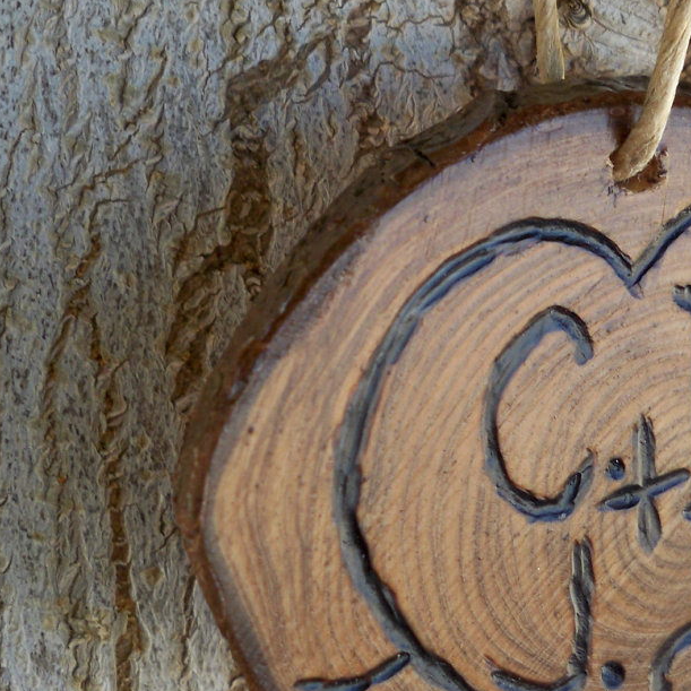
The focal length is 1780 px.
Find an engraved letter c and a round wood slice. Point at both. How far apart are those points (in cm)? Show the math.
Engraved letter c: pixel (492, 408), depth: about 20.0 cm
Round wood slice: pixel (553, 466), depth: about 20.5 cm
Gap in the image plane: about 1.0 cm
Depth gap = 20.5 - 20.0 = 0.5 cm
Distance = sqrt(gap in the image plane^2 + depth gap^2) = sqrt(1.0^2 + 0.5^2) = 1.1 cm
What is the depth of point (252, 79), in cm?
21.8
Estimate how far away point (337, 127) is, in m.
0.22
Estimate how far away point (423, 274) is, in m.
0.19
